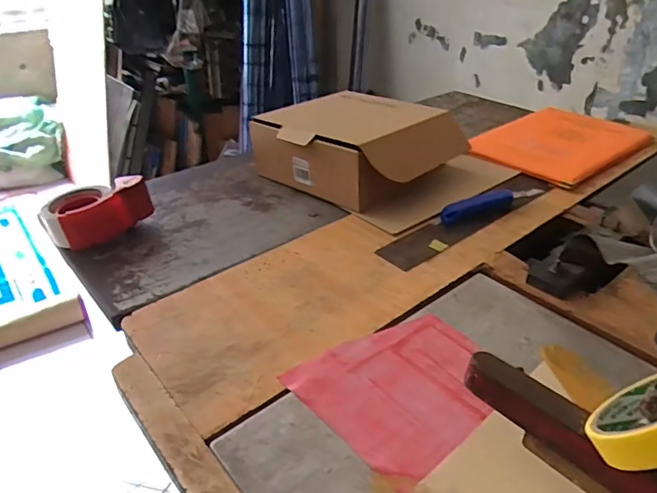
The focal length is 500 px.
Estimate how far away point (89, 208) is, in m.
0.706
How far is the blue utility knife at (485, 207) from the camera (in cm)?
79.0
